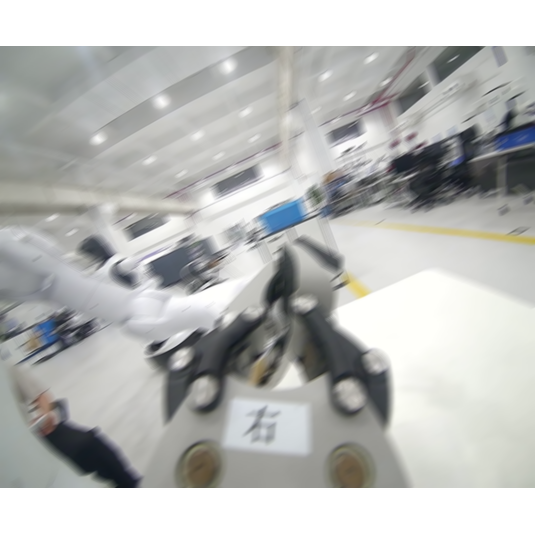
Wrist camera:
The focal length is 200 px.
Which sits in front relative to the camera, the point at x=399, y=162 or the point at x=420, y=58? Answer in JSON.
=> {"answer": "point at x=399, y=162"}
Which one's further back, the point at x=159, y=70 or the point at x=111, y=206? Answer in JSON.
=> {"answer": "point at x=111, y=206"}
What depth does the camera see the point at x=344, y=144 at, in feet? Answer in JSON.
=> {"answer_ft": 22.8}
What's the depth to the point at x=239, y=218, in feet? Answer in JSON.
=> {"answer_ft": 22.8}
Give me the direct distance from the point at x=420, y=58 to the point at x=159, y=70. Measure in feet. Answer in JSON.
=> {"answer_ft": 22.8}
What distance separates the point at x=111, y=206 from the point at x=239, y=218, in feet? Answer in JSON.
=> {"answer_ft": 12.6}
